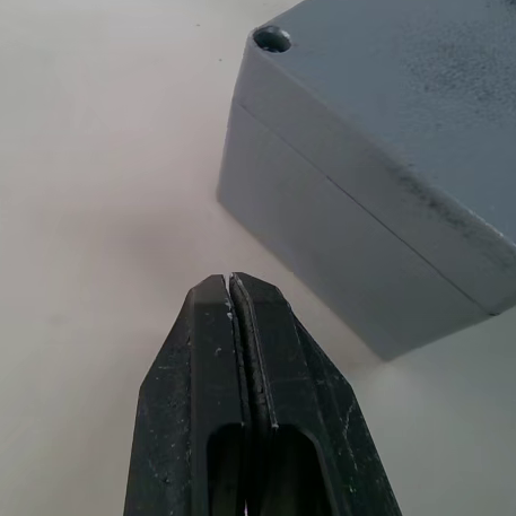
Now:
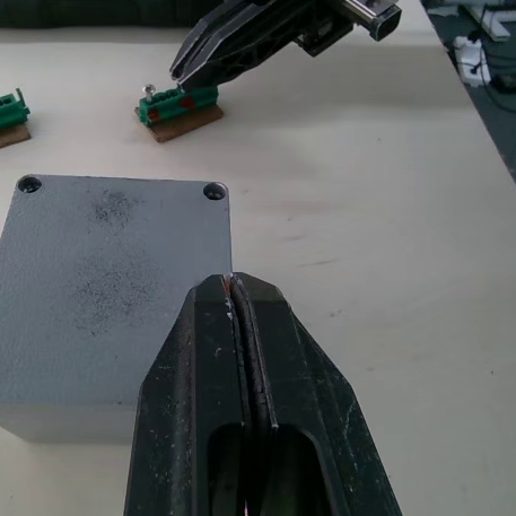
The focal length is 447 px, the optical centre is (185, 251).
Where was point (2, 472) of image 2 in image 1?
hidden
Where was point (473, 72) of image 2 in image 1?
out of view
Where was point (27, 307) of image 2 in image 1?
[352, 69]
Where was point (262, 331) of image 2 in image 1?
on the gripper
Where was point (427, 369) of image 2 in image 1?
out of view
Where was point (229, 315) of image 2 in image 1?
on the gripper
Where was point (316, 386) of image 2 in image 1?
on the gripper
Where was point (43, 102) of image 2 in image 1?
out of view
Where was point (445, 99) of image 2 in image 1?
out of view
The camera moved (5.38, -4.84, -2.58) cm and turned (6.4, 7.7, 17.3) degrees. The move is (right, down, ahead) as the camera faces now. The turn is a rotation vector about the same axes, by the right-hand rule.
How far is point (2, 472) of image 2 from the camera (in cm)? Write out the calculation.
Match in image 1: hidden, so can't triangulate
Depth by eye ~ 15.3 cm
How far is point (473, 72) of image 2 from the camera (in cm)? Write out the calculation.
Match in image 1: out of view, so can't triangulate
Depth by eye ~ 133.4 cm
